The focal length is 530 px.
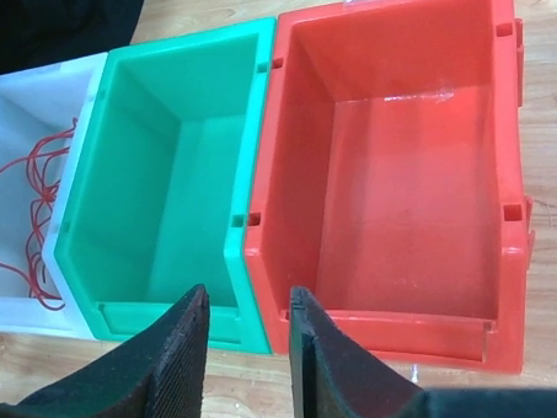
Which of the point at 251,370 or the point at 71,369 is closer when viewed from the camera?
the point at 251,370

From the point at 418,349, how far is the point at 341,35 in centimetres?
17.0

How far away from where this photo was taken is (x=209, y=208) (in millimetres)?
363

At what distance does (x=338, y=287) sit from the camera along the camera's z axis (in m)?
0.304

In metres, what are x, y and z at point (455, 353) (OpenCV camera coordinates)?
(0.080, 0.065, 0.236)

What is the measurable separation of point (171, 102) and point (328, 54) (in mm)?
124

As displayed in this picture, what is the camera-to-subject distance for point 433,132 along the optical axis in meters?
0.318

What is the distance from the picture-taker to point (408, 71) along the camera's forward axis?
31.4 centimetres

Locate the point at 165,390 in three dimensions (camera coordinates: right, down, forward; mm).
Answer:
(-18, 29, 83)

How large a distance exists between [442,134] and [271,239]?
0.432ft

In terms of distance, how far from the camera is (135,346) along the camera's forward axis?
9.7cm

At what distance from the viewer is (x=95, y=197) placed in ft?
1.036

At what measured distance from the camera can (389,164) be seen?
32.2 cm

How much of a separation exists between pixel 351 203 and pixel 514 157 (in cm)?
12.0

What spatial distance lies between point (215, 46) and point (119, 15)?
0.687ft

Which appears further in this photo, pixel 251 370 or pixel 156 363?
pixel 251 370

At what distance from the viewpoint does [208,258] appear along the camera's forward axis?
0.348m

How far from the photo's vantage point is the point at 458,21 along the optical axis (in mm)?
272

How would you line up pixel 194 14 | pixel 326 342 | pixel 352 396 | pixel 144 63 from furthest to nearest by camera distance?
pixel 194 14 → pixel 144 63 → pixel 326 342 → pixel 352 396

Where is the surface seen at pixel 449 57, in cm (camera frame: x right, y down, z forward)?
(9.5, -8.4, 29.8)

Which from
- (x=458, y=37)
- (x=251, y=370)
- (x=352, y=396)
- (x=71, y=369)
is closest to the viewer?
(x=352, y=396)

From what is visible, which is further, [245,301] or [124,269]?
[124,269]

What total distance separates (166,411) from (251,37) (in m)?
0.254
